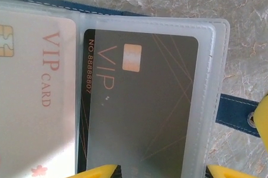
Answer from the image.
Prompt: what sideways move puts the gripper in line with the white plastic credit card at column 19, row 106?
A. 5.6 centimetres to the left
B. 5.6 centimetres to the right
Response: A

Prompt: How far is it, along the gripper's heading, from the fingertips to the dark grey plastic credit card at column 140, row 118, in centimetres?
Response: 1.3 centimetres.

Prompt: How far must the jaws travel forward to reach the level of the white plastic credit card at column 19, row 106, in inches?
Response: 0.3 inches.

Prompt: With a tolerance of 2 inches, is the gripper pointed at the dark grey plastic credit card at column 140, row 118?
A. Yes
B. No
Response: A

